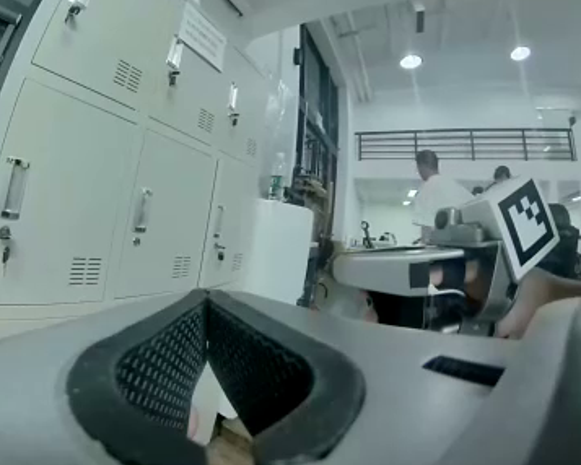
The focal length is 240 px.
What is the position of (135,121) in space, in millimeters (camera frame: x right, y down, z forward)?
(-339, -245, 435)

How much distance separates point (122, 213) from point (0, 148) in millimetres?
287

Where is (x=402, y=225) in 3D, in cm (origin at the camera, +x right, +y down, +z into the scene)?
(290.2, -11.3, 660.5)

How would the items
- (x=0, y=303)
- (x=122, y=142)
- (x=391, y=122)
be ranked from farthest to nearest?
(x=391, y=122)
(x=122, y=142)
(x=0, y=303)

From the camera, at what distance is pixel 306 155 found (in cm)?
403.9

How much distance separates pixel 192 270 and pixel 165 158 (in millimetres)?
354

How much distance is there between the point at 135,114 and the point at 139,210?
0.758ft

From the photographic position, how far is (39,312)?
31.3 cm

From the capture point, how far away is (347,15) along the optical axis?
383.2 cm

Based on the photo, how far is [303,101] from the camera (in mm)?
3564

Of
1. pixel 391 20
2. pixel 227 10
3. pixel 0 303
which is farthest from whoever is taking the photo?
pixel 391 20

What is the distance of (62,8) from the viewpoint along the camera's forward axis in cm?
20.0

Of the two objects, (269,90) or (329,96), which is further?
(329,96)

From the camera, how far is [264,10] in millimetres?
1362

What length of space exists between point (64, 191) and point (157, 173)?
9.29 inches

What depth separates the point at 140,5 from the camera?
0.354 metres

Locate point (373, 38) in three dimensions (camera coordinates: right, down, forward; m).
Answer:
(2.149, -4.054, 4.540)

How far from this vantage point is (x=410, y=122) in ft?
20.190

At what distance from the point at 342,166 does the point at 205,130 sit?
5.708 metres

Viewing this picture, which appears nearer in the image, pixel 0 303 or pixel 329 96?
pixel 0 303

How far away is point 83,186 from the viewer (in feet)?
1.170

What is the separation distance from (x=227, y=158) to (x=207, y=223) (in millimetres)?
234

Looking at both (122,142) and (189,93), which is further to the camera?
(189,93)
